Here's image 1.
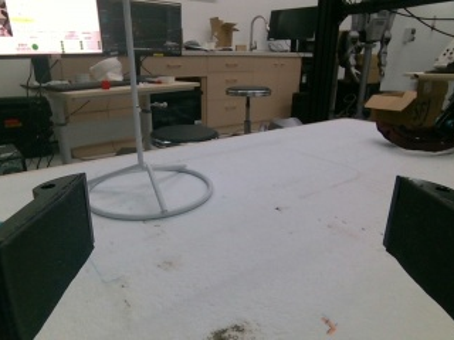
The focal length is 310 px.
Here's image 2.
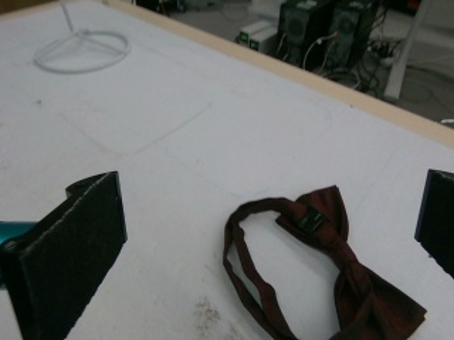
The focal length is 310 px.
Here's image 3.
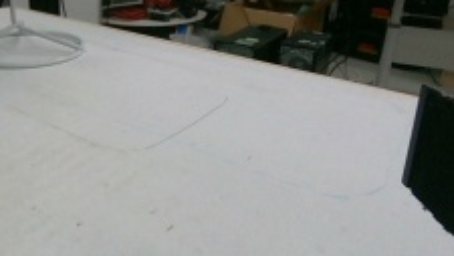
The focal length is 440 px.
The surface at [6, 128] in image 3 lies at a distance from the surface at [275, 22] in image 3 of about 2.41 metres.
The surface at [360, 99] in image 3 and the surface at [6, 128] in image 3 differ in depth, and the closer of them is the surface at [6, 128] in image 3.
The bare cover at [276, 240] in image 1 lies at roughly 0.25 metres from the camera.
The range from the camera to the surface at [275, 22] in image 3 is 2.58 metres.
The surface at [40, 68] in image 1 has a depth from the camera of 1.53 metres.
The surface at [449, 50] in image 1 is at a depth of 0.52 metres.
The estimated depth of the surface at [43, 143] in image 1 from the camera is 2.40 metres.
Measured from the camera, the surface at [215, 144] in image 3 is 0.30 metres away.
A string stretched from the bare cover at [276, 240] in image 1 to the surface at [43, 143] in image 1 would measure 2.66 metres.
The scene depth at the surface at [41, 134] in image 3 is 0.29 metres.
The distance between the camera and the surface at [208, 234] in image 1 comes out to 0.25 metres.
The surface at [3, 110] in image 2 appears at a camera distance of 0.37 metres.
